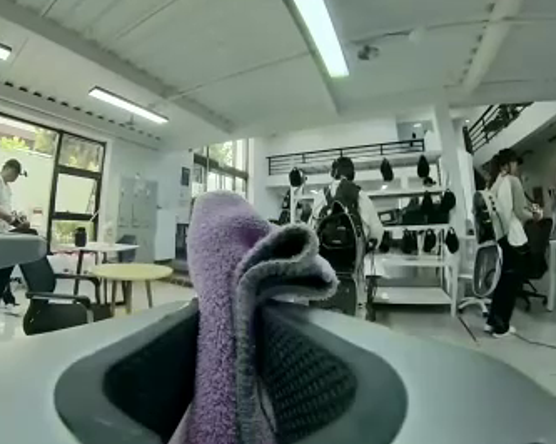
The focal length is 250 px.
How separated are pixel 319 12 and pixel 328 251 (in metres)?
1.60

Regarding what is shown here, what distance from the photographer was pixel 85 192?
3.69 meters

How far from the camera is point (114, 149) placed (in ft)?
12.44

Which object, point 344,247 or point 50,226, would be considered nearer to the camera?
point 344,247

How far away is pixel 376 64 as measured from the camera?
2.54 m

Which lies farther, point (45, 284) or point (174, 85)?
point (174, 85)

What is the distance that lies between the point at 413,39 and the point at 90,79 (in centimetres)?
368.1

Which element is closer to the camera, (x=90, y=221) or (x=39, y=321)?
(x=39, y=321)

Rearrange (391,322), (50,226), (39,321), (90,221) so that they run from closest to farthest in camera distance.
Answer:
(39,321)
(391,322)
(50,226)
(90,221)

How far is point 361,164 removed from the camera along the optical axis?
3.14 meters

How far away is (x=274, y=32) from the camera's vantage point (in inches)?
76.87

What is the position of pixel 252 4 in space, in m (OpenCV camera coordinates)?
(-0.144, -1.769, 1.585)

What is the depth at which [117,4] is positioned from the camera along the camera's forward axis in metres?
1.33

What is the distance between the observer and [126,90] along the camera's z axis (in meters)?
2.67

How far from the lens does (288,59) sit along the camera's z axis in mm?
2389

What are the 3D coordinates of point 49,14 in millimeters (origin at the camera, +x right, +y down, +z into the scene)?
(-2005, -1805, 1184)

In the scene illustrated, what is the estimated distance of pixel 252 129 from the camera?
4.09 meters

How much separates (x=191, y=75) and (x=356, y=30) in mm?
1950

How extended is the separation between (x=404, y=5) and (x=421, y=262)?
260.6 centimetres

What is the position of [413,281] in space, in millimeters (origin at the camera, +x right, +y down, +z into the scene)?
(1925, 874, 3500)

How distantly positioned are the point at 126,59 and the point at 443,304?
4.75m

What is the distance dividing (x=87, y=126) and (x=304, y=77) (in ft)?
11.95

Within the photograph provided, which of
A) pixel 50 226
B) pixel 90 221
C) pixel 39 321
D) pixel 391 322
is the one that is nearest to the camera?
pixel 39 321
